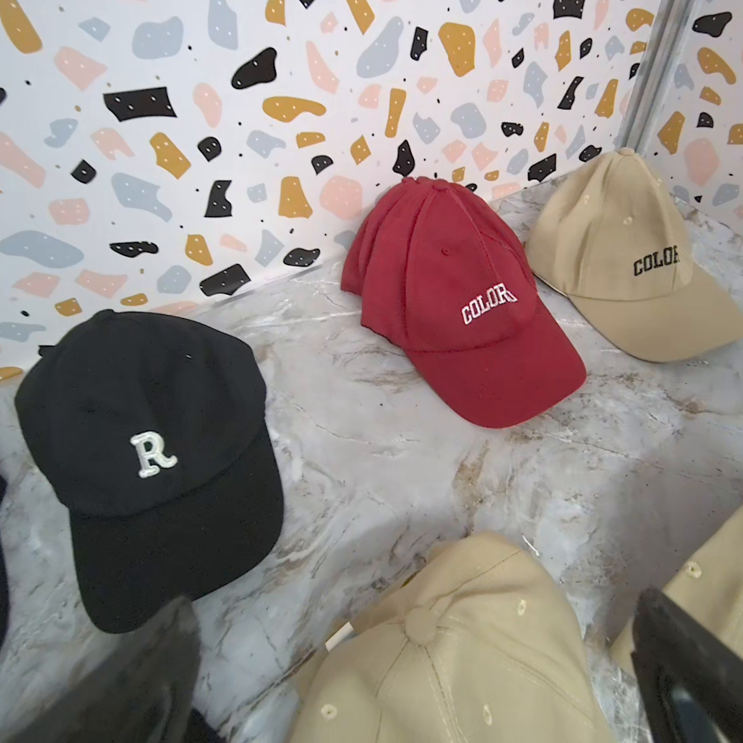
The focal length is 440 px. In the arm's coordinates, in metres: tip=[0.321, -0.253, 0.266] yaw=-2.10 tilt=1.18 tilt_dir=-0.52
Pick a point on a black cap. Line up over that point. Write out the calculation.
Black cap: at (141, 400)
Where the gripper would land: (416, 696)
Gap right in the image ≈ -0.208 m
Gap up in the image ≈ 0.176 m
Image right, in the arm's axes = (cos(yaw), sin(yaw)) = (cos(-2.10), sin(-2.10)) = (-0.505, -0.863)
Image up, in the arm's axes = (-sin(yaw), cos(yaw)) = (0.863, -0.505)
Move = gap right × image right + gap up × image up = -0.208 × (-0.505, -0.863) + 0.176 × (0.863, -0.505) = (0.257, 0.091) m
New position = tip + move = (0.321, -0.253) + (0.257, 0.091) = (0.578, -0.162) m
Length of the move = √(0.257² + 0.091²) = 0.273 m
Lined up already (within 0.02 m)? 0.273 ≥ 0.02, so no
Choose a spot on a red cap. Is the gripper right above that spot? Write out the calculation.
Red cap: at (440, 275)
Where the gripper would land: (416, 696)
Gap right in the image ≈ 0.024 m
Gap up in the image ≈ 0.311 m
Image right, in the arm's axes = (cos(yaw), sin(yaw)) = (cos(-2.10), sin(-2.10)) = (-0.505, -0.863)
Image up, in the arm's axes = (-sin(yaw), cos(yaw)) = (0.863, -0.505)
Move = gap right × image right + gap up × image up = 0.024 × (-0.505, -0.863) + 0.311 × (0.863, -0.505) = (0.256, -0.178) m
New position = tip + move = (0.321, -0.253) + (0.256, -0.178) = (0.577, -0.431) m
Length of the move = √(0.256² + (-0.178)²) = 0.312 m
Lined up (within 0.02 m)? 0.312 ≥ 0.02, so no
